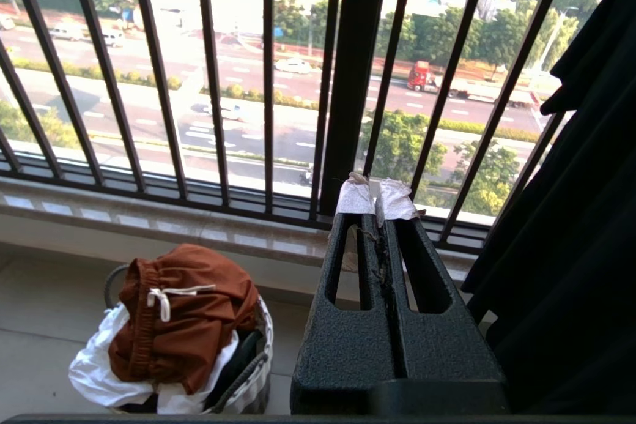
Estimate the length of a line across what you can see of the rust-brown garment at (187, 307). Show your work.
True size: about 29.0 cm
Endpoints: (172, 382), (200, 246)
Size in pixels = sqrt((200 - 172)^2 + (382 - 246)^2) = 139 px
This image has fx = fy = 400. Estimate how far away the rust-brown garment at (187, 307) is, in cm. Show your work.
Depth = focal length * true size / size in pixels = 400 * 29.0 / 139 = 83.5 cm
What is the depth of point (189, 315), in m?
0.796
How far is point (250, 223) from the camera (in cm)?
122.6
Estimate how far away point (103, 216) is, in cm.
120.0
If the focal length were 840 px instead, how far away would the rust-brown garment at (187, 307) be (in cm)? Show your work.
Depth = focal length * true size / size in pixels = 840 * 29.0 / 139 = 175.3 cm
